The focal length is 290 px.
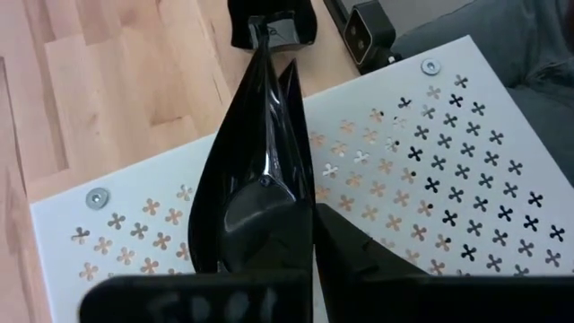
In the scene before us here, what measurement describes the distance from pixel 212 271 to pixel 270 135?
58 millimetres

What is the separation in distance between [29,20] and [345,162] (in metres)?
0.41

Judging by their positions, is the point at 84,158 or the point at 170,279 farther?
the point at 84,158

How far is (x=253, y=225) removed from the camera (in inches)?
4.55

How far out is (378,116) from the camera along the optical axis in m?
0.14

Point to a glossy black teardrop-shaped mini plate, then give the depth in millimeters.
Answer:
(256,170), 117 millimeters

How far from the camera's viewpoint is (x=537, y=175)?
13.1cm

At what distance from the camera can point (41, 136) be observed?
11.64 inches

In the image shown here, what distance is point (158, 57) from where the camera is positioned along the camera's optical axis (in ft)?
1.05

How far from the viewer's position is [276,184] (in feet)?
0.38

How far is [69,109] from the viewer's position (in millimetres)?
304

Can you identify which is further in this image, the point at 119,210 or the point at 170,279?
the point at 119,210

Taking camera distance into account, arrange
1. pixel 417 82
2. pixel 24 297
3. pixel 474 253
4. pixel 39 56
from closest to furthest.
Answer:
1. pixel 474 253
2. pixel 417 82
3. pixel 24 297
4. pixel 39 56

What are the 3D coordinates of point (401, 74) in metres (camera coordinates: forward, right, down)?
(0.144, 0.056, -0.044)

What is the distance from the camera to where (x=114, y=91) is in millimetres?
310

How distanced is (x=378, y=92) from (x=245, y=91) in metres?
0.07

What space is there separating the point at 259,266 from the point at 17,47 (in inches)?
16.66

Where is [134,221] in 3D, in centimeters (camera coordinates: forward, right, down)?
(12.6, -6.7, 2.5)
